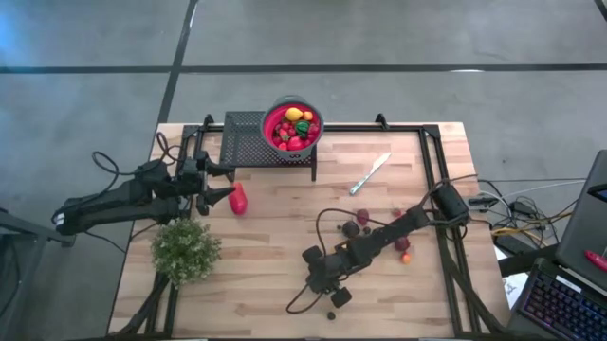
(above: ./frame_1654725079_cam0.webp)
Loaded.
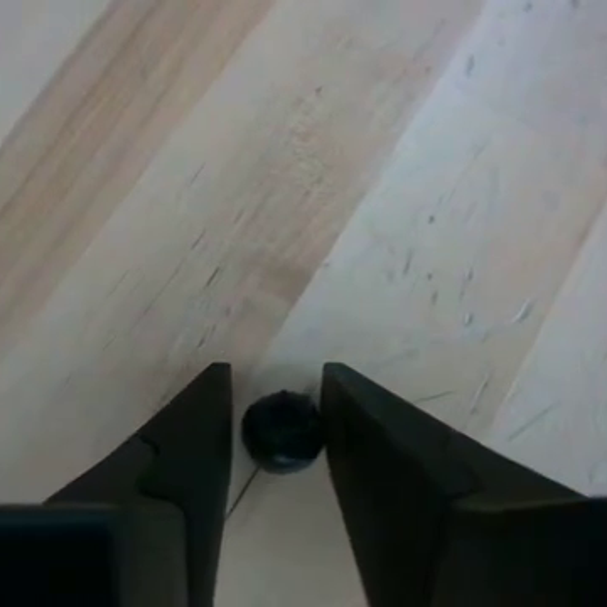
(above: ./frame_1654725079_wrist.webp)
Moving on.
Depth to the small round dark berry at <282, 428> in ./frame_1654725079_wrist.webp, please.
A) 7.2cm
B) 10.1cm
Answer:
B)
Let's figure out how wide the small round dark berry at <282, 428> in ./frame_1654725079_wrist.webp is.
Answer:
1.5cm
